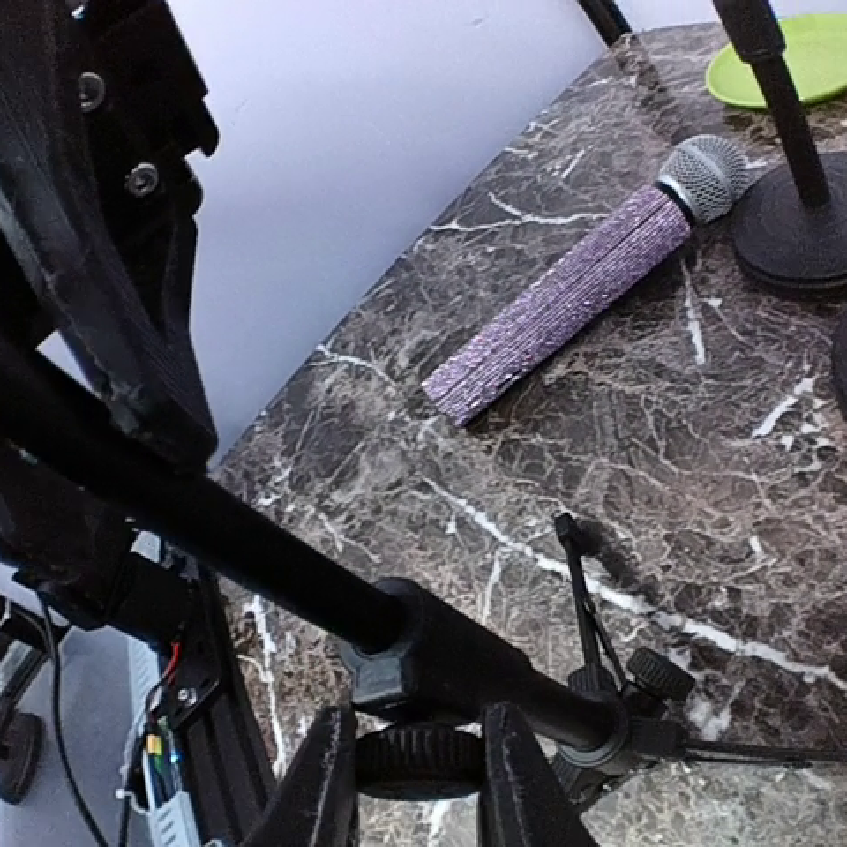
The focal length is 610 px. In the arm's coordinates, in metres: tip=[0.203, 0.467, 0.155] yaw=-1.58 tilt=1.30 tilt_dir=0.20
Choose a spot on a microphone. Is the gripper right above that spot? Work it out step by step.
Microphone: pixel (701, 180)
Spot straight below the gripper: (417, 731)
Gap right in the picture ≈ 0.120 m
Gap up in the picture ≈ 0.273 m
Picture right, in the arm's axes = (cos(yaw), sin(yaw)) = (cos(-1.58), sin(-1.58)) = (-0.009, -1.000)
Picture up, in the arm's axes = (-sin(yaw), cos(yaw)) = (1.000, -0.009)
Move = gap right · picture right + gap up · picture up = 0.120 · (-0.009, -1.000) + 0.273 · (1.000, -0.009) = (0.272, -0.122) m
New position = tip + move = (0.203, 0.467) + (0.272, -0.122) = (0.475, 0.345) m
Length of the move = √(0.272² + (-0.122)²) = 0.298 m
Lined up (within 0.02 m)? 0.298 ≥ 0.02, so no
